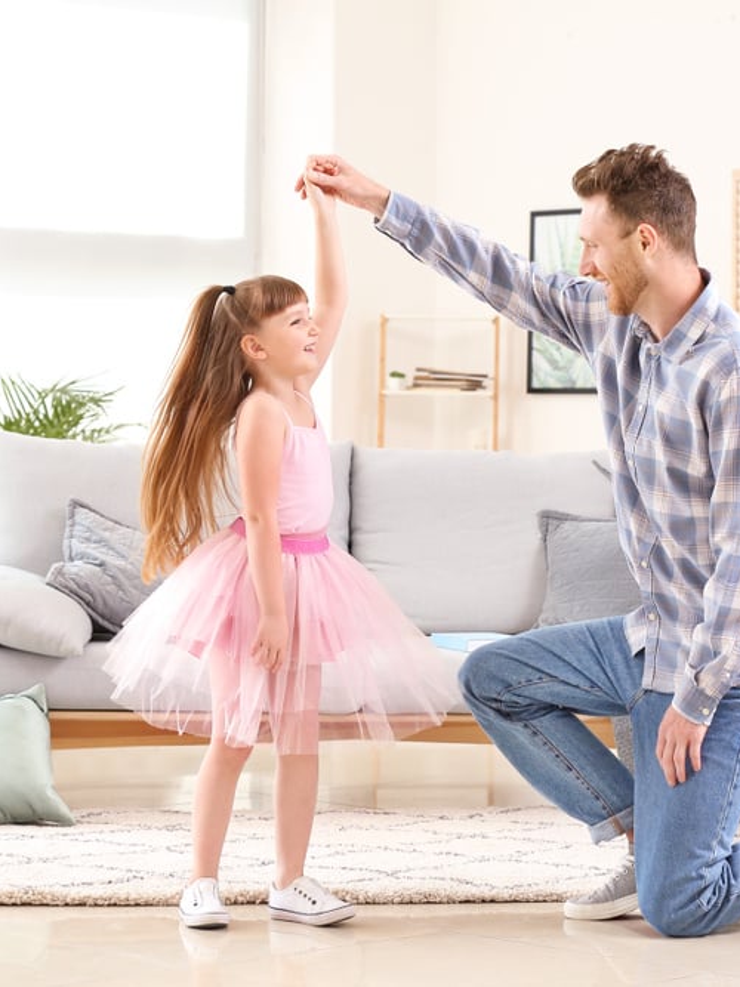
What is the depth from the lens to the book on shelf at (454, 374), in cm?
728.5
